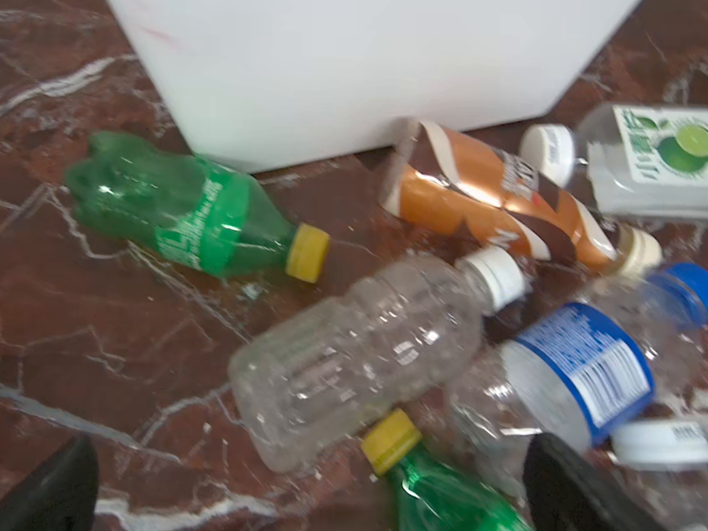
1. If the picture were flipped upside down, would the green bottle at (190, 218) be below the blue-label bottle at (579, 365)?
Yes
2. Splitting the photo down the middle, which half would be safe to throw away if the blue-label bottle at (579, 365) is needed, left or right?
Left
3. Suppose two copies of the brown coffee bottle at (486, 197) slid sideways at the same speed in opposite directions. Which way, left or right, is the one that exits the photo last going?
Left
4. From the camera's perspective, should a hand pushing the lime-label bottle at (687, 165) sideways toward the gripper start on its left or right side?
Right
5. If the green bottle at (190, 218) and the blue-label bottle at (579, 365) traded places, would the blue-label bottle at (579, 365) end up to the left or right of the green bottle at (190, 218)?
Left
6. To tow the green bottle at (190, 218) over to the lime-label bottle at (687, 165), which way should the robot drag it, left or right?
Right
